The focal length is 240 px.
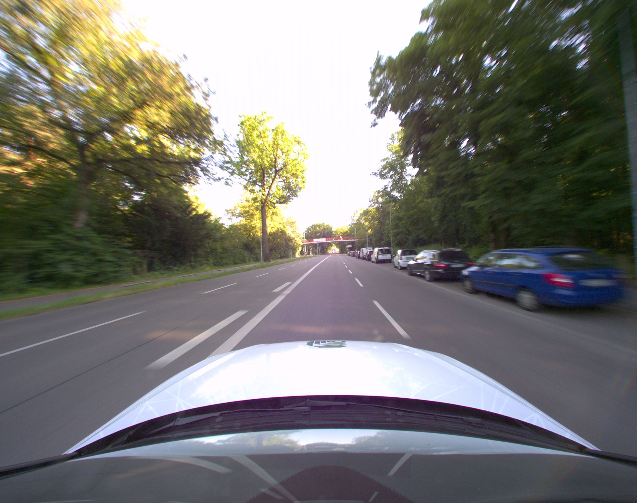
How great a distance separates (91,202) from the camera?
13.0 m

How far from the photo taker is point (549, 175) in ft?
29.0

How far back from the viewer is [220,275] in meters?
16.9

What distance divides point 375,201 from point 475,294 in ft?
147

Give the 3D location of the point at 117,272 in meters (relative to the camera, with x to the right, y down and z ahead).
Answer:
(-12.03, 1.31, 13.95)

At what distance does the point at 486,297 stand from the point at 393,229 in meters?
28.1

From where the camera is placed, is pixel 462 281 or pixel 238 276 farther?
pixel 238 276

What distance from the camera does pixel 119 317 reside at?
593cm

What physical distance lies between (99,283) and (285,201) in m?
26.2

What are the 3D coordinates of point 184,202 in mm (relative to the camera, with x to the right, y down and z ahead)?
(-11911, -4057, 20531)

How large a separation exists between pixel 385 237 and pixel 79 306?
144 feet

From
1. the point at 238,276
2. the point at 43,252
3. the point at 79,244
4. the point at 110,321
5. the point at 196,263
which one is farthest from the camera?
the point at 196,263

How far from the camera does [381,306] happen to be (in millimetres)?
6434

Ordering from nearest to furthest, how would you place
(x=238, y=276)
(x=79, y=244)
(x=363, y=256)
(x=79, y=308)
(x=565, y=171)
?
(x=79, y=308) < (x=565, y=171) < (x=79, y=244) < (x=238, y=276) < (x=363, y=256)

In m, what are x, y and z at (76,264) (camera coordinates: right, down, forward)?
(-12.32, 0.70, 11.90)

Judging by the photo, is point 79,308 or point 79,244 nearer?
point 79,308

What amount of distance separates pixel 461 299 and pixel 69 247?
17571mm

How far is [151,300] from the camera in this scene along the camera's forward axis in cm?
794

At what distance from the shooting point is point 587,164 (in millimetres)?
7676

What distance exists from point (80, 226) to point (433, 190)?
67.8 ft

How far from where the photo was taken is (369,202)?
5070cm

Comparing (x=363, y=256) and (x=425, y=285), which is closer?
(x=425, y=285)

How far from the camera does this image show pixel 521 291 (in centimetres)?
602
